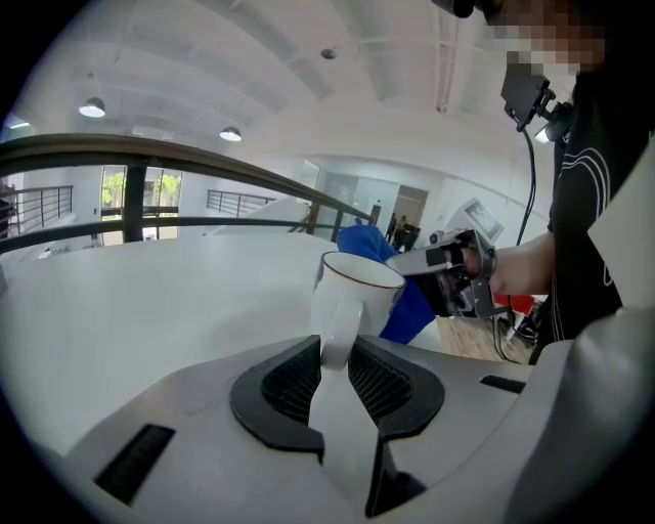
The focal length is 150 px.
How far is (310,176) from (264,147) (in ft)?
5.613

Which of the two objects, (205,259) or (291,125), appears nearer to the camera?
(205,259)

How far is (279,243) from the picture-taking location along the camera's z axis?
55.1cm

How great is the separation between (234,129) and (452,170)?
193.82 inches

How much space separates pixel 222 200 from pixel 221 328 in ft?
21.348

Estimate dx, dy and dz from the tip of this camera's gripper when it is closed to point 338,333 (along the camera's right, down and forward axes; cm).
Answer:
(-0.4, -0.8, -1.8)

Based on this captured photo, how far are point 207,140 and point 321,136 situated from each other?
4358 mm

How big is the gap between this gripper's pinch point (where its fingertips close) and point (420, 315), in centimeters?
11.6

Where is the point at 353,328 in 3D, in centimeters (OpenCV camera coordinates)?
(1.4, 4.3, 9.3)

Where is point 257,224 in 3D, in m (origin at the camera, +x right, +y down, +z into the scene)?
(-0.379, -0.188, 0.737)

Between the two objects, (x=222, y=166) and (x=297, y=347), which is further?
(x=222, y=166)

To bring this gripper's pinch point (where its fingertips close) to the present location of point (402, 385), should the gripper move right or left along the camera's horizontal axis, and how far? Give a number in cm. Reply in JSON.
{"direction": "right", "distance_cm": 2.5}

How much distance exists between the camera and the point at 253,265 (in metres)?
0.320

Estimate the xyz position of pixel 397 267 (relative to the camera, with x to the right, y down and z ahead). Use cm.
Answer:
(7.9, 0.8, 17.7)

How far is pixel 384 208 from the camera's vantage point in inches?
183.69

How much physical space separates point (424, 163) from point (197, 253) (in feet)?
11.609

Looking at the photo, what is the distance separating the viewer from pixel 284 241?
1.943 ft

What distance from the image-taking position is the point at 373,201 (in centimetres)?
474.7

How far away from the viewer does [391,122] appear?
2.424 metres

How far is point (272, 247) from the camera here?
0.485 metres

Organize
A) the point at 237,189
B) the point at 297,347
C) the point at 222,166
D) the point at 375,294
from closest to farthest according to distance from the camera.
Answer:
the point at 297,347 → the point at 375,294 → the point at 222,166 → the point at 237,189

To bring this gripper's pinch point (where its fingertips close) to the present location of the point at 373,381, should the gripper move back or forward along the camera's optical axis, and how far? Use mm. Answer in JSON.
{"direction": "back", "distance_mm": 38}

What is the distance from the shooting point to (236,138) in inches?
117.76

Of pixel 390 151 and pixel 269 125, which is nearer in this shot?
pixel 390 151

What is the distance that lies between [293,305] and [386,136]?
3713mm

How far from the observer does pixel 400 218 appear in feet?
15.008

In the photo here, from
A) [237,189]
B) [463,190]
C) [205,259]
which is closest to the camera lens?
[205,259]
